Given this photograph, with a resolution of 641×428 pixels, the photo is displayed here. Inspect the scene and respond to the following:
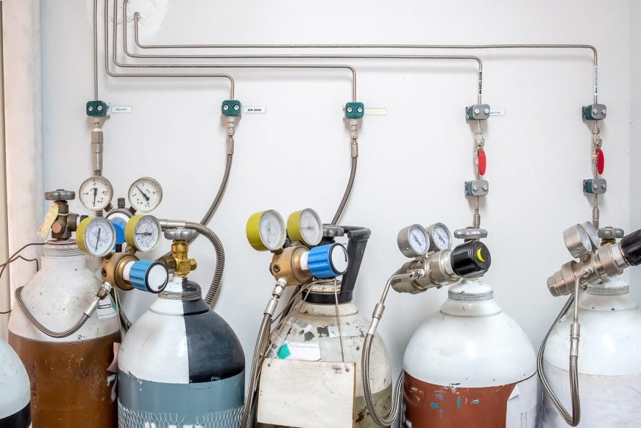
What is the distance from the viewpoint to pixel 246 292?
1341 millimetres

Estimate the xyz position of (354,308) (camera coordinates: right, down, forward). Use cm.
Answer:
(7, 20, 109)

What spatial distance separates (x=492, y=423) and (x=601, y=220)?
0.65m

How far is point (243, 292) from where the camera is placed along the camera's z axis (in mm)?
1341

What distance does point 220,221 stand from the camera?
52.6 inches

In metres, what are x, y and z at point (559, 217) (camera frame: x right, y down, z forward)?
(0.62, 0.01, 1.34)

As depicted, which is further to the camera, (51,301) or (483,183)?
(483,183)

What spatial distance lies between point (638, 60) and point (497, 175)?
1.46 ft

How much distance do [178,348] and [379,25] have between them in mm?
912

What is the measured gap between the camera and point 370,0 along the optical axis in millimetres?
1326

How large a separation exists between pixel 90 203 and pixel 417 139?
0.81 metres

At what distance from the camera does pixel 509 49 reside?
1333 mm

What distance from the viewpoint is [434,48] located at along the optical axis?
4.33 feet

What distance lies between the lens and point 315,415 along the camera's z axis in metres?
0.96

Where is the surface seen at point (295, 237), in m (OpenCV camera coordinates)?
(-0.05, 0.05, 1.04)

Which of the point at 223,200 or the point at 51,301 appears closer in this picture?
the point at 51,301

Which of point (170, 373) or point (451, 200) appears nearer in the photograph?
point (170, 373)

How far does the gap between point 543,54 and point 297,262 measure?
34.0 inches

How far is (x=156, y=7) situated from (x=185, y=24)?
9 cm

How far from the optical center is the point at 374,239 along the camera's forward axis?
4.37 feet

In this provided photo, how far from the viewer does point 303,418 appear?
965 millimetres
